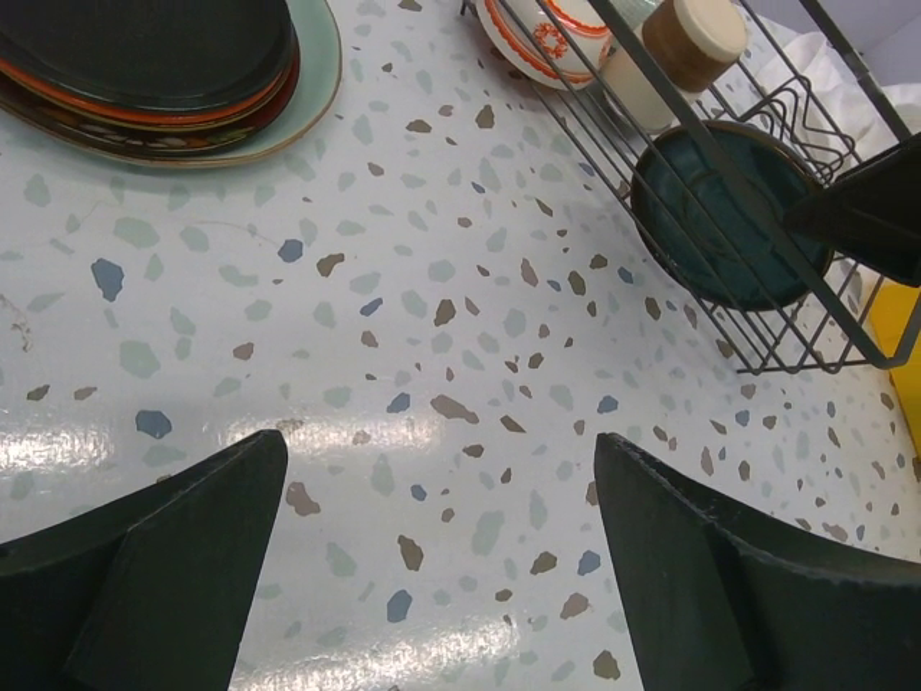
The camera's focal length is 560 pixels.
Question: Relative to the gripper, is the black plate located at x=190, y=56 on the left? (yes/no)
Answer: Yes

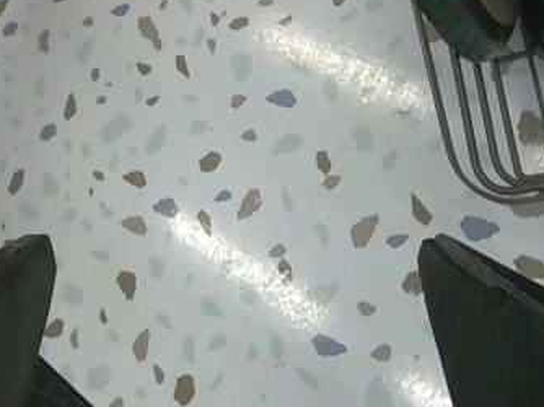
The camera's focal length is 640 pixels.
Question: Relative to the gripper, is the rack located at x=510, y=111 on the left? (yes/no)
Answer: No

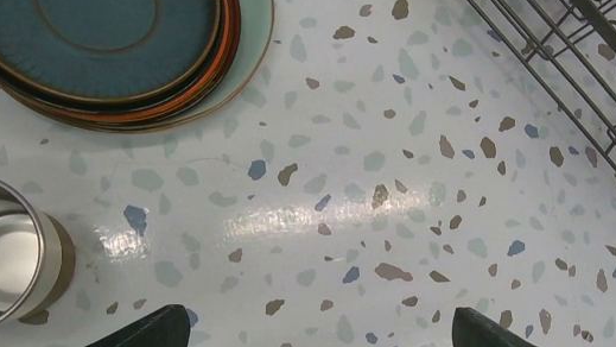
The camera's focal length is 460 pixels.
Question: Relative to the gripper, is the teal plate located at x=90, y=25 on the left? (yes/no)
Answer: Yes

